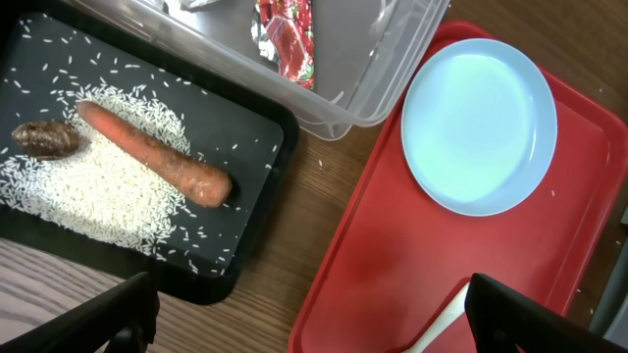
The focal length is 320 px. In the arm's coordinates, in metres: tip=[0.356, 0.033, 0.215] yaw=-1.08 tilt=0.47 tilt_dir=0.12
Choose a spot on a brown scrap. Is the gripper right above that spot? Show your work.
Brown scrap: at (44, 139)
Going straight down, the gripper lands at: (273, 208)
Gap right in the image ≈ -0.181 m
Gap up in the image ≈ 0.060 m
Image right, in the arm's axes = (cos(yaw), sin(yaw)) = (cos(-1.08), sin(-1.08)) = (0.471, -0.882)
Image up, in the arm's axes = (-sin(yaw), cos(yaw)) = (0.882, 0.471)
Move = gap right · image right + gap up · image up = -0.181 · (0.471, -0.882) + 0.060 · (0.882, 0.471) = (-0.032, 0.188) m
Goal = tip + move = (0.356, 0.033) + (-0.032, 0.188) = (0.324, 0.221) m
Length of the move = √((-0.032)² + 0.188²) = 0.191 m
Lined up (within 0.02 m)? 0.191 ≥ 0.02, so no
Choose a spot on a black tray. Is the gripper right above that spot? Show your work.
Black tray: at (249, 249)
Going straight down, the gripper lands at: (273, 208)
Gap right in the image ≈ -0.023 m
Gap up in the image ≈ -0.039 m
Image right, in the arm's axes = (cos(yaw), sin(yaw)) = (cos(-1.08), sin(-1.08)) = (0.471, -0.882)
Image up, in the arm's axes = (-sin(yaw), cos(yaw)) = (0.882, 0.471)
Move = gap right · image right + gap up · image up = -0.023 · (0.471, -0.882) + (-0.039) · (0.882, 0.471) = (-0.045, 0.002) m
Goal = tip + move = (0.356, 0.033) + (-0.045, 0.002) = (0.311, 0.035) m
Length of the move = √((-0.045)² + 0.002²) = 0.045 m
Lined up (within 0.02 m)? 0.045 ≥ 0.02, so no
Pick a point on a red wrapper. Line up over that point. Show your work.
Red wrapper: at (289, 35)
Going straight down, the gripper lands at: (273, 208)
Gap right in the image ≈ 0.013 m
Gap up in the image ≈ 0.161 m
Image right, in the arm's axes = (cos(yaw), sin(yaw)) = (cos(-1.08), sin(-1.08)) = (0.471, -0.882)
Image up, in the arm's axes = (-sin(yaw), cos(yaw)) = (0.882, 0.471)
Move = gap right · image right + gap up · image up = 0.013 · (0.471, -0.882) + 0.161 · (0.882, 0.471) = (0.148, 0.064) m
Goal = tip + move = (0.356, 0.033) + (0.148, 0.064) = (0.504, 0.097) m
Length of the move = √(0.148² + 0.064²) = 0.161 m
Lined up before the move (within 0.02 m)? 0.161 ≥ 0.02, so no
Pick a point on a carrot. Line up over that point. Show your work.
Carrot: at (157, 156)
Going straight down, the gripper lands at: (273, 208)
Gap right in the image ≈ -0.098 m
Gap up in the image ≈ 0.047 m
Image right, in the arm's axes = (cos(yaw), sin(yaw)) = (cos(-1.08), sin(-1.08)) = (0.471, -0.882)
Image up, in the arm's axes = (-sin(yaw), cos(yaw)) = (0.882, 0.471)
Move = gap right · image right + gap up · image up = -0.098 · (0.471, -0.882) + 0.047 · (0.882, 0.471) = (-0.005, 0.109) m
Goal = tip + move = (0.356, 0.033) + (-0.005, 0.109) = (0.351, 0.142) m
Length of the move = √((-0.005)² + 0.109²) = 0.109 m
Lined up before the move (within 0.02 m)? 0.109 ≥ 0.02, so no
